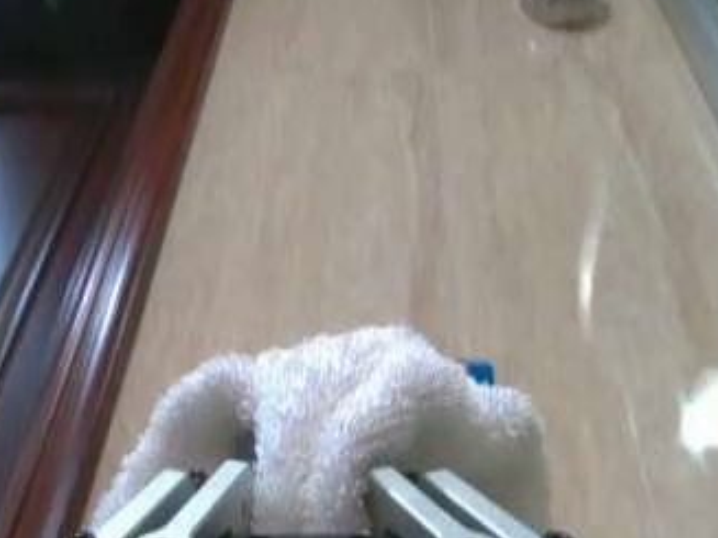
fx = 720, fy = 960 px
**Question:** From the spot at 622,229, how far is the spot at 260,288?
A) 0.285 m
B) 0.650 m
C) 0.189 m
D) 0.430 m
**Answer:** A) 0.285 m

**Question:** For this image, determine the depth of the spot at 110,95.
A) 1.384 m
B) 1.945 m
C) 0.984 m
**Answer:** C) 0.984 m

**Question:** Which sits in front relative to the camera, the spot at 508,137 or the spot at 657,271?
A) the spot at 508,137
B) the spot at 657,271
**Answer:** B) the spot at 657,271

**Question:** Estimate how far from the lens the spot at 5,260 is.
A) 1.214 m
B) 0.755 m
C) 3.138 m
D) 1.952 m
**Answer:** B) 0.755 m

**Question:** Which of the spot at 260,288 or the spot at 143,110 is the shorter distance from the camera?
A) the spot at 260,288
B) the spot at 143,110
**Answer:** A) the spot at 260,288

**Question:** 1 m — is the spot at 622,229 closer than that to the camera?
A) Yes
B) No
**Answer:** A) Yes

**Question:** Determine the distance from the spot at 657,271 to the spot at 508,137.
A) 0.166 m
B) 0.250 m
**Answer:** A) 0.166 m

